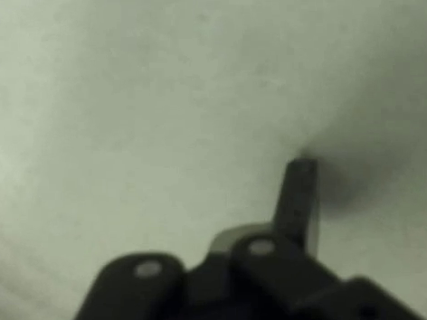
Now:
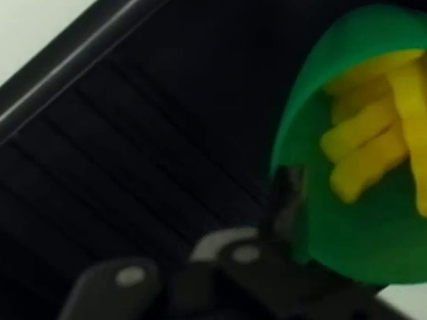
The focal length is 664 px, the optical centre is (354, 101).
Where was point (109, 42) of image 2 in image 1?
out of view
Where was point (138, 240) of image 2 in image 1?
out of view
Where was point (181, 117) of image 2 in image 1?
out of view
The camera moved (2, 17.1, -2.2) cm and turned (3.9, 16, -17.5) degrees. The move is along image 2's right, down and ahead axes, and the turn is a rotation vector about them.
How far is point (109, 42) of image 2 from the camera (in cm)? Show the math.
Same point in image 1: out of view, so can't triangulate
Estimated depth ≈ 21.5 cm
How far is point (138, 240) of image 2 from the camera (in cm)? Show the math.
Same point in image 1: out of view, so can't triangulate
Estimated depth ≈ 27.4 cm
